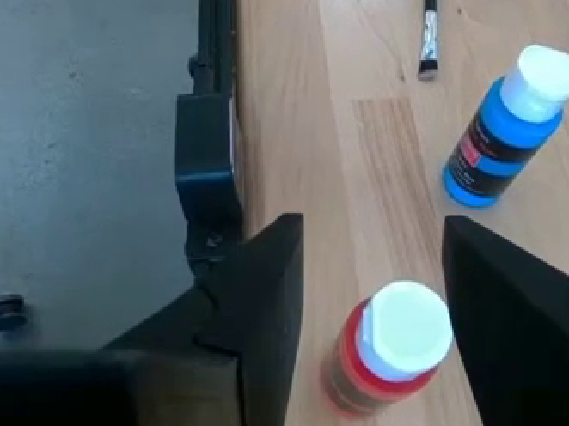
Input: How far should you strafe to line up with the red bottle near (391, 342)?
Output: About 8 mm right.
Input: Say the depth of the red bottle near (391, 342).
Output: I'd say 162 mm.
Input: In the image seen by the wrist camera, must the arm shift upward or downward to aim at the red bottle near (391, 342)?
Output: Go down.
